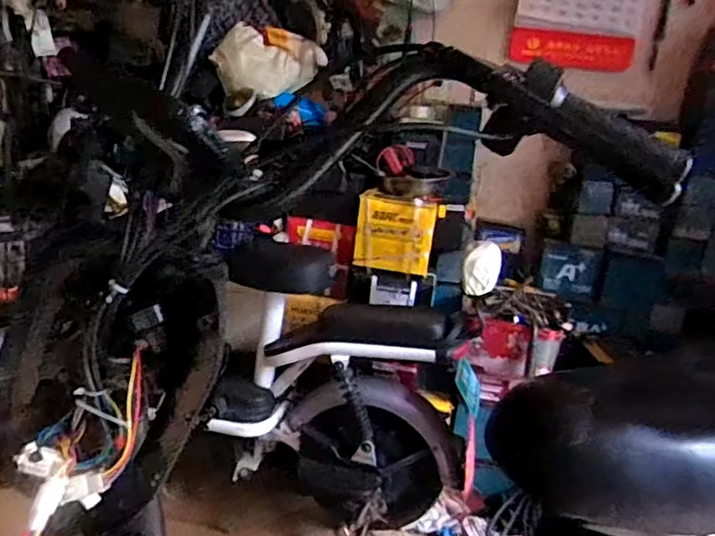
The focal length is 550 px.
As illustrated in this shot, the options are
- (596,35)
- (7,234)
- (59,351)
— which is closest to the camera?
(59,351)

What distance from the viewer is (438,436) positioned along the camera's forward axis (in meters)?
1.317

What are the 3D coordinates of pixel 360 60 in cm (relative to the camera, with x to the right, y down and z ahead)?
(0.8, -65.2, 174.2)

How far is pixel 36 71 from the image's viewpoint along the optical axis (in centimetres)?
152.1

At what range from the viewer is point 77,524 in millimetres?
465

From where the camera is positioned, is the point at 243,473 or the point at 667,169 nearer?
the point at 243,473

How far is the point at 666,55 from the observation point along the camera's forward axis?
5.336ft

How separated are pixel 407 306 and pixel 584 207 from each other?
744 mm

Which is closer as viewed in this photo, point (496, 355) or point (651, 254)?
point (496, 355)

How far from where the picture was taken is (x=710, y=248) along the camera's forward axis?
173.4 cm

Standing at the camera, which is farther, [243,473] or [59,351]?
[243,473]

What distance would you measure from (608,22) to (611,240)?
2.174 ft

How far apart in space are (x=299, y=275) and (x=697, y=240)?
50.19 inches

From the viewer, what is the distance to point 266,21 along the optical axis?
1706mm

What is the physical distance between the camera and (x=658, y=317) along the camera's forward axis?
1784mm

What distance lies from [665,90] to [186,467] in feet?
5.706

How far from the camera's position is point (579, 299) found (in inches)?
72.56

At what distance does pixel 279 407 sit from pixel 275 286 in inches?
12.41

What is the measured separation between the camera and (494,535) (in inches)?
57.30

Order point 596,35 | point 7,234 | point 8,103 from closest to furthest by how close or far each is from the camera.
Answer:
point 7,234 < point 8,103 < point 596,35

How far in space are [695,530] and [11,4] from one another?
178.3 cm

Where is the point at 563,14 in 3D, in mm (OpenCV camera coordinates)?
(605, -745, 1640)

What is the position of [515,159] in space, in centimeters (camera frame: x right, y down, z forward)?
(50.2, -34.6, 177.3)
